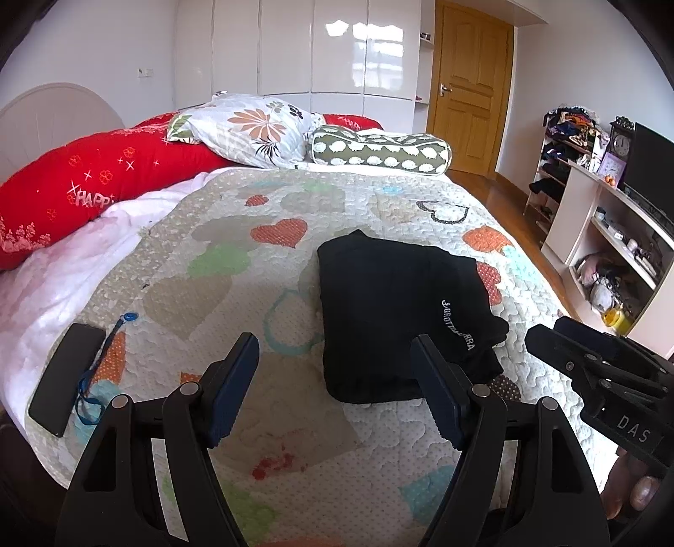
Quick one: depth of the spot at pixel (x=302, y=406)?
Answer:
Somewhere near 19.5 cm.
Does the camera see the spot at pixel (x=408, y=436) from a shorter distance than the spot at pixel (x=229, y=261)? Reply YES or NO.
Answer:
YES
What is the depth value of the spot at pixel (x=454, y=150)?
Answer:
The camera is 246.8 cm from the spot at pixel (x=454, y=150).
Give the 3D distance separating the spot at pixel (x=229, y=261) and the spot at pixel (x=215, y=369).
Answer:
Roughly 28.6 cm.
